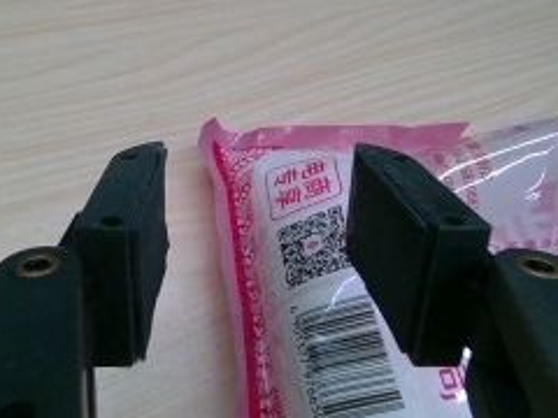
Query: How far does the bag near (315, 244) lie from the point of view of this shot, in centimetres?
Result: ~14.8 cm
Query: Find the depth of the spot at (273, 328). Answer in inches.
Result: ~5.7 in
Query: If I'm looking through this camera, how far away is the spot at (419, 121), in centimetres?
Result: ~25.7 cm
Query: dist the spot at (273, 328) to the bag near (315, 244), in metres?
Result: ~0.026 m
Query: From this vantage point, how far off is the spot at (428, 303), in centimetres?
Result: ~8.4 cm
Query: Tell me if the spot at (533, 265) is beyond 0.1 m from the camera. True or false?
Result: false
